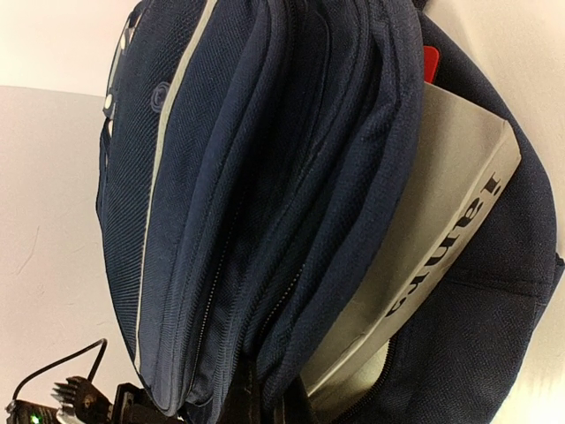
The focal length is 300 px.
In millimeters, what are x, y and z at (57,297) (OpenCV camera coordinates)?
(-471, 182, 523)

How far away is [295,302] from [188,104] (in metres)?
0.069

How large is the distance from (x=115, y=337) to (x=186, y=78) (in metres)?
0.681

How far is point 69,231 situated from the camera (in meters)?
0.559

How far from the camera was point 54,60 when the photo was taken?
442mm

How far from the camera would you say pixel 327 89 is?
0.074m

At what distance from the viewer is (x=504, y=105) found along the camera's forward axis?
0.108m

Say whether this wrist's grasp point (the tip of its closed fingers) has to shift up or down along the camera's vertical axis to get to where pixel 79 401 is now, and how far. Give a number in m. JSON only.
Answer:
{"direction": "down", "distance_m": 0.090}

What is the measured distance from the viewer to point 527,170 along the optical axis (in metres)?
0.104

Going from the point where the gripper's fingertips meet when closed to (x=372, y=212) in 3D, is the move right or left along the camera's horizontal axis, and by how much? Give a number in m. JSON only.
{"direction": "right", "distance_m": 0.021}

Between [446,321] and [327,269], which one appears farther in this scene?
[446,321]

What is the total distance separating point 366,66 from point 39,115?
75.2 centimetres

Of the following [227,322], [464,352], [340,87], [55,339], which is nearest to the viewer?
[340,87]

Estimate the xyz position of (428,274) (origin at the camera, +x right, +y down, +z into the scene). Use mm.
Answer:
(56, 23, 101)

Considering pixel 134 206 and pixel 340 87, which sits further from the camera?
pixel 134 206

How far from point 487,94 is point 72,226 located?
0.713m

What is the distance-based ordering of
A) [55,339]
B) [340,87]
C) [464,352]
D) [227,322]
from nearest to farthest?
[340,87] < [227,322] < [464,352] < [55,339]

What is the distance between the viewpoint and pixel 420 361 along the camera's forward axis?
0.418 feet

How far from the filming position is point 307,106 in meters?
0.077

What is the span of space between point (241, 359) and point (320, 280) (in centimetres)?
3.7

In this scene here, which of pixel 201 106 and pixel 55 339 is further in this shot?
pixel 55 339

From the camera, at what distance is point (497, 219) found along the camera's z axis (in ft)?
0.378

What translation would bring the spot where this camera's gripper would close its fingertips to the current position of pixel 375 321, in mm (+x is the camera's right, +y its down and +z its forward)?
(33, -13, 5)

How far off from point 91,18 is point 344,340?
1.807 ft

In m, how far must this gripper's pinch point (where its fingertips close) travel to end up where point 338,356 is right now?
0.022

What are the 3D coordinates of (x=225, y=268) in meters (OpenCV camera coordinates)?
(-0.016, 0.017, 0.092)

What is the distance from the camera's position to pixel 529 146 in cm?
10.2
